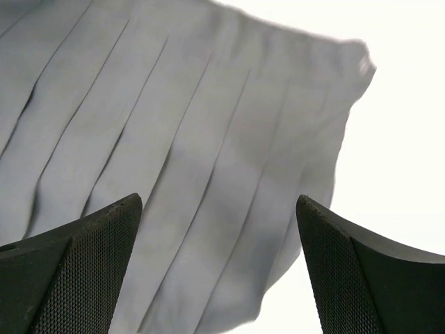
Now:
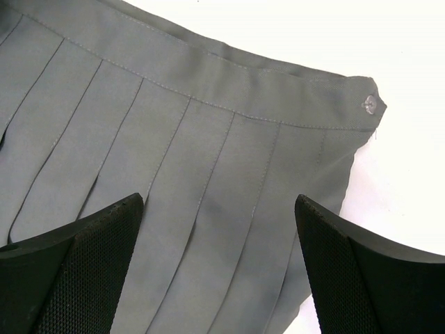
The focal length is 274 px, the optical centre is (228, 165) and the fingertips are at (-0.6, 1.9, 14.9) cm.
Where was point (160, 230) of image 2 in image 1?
[182, 176]
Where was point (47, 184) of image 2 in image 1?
[76, 135]
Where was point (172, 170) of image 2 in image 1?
[193, 122]
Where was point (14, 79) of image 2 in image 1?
[43, 36]
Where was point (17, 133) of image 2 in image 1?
[47, 87]
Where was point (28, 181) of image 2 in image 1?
[57, 133]
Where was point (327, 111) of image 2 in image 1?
[328, 72]
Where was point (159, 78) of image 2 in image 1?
[182, 37]
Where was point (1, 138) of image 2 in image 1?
[30, 91]
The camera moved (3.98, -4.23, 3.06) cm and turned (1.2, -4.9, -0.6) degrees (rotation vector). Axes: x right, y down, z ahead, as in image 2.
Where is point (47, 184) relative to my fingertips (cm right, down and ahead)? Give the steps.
Same point in image 1: (76, 135)
Lens distortion: small
Corrected for the turn = (76, 135) rotated by (-1.2, 4.9, 0.6) degrees = (106, 141)
Parallax in x = 106 − 47 = 59 px
Pixels from centre = 106 − 228 = -122 px
Depth = (focal length × move right − pixels from centre × move ahead) ÷ parallax = (274 × 3.98 − (-122) × 3.06) ÷ 59 = (1090.52 − (-373.32)) ÷ 59 = 1463.84 ÷ 59 = 24.8 cm
Right of the camera ≈ -16.7 cm
Down from the camera ≈ 1.7 cm
Offset = (right, down, depth) − fingertips = (-16.7, 1.7, 24.8) − (-0.6, 1.9, 14.9) = (-16.1, -0.2, 9.9) cm
Between the fingers? no
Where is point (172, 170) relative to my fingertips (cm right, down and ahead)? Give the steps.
Same point in image 1: (193, 122)
Lens distortion: small
Corrected for the turn = (193, 122) rotated by (-1.2, 4.9, 0.6) degrees = (217, 128)
Parallax in x = 217 − 172 = 45 px
Pixels from centre = 217 − 228 = -11 px
Depth = (focal length × move right − pixels from centre × move ahead) ÷ parallax = (274 × 3.98 − (-11) × 3.06) ÷ 45 = (1090.52 − (-33.66)) ÷ 45 = 1124.18 ÷ 45 = 25.0 cm
Right of the camera = (x − centre x) × depth ÷ focal length = (172 − 228) × 25.0 ÷ 274 = -5.1 cm
Down from the camera = (y − centre y) × depth ÷ focal length = (170 − 165) × 25.0 ÷ 274 = 0.5 cm
Offset = (right, down, depth) − fingertips = (-5.1, 0.5, 25.0) − (-0.6, 1.9, 14.9) = (-4.5, -1.4, 10.1) cm
Between the fingers? no
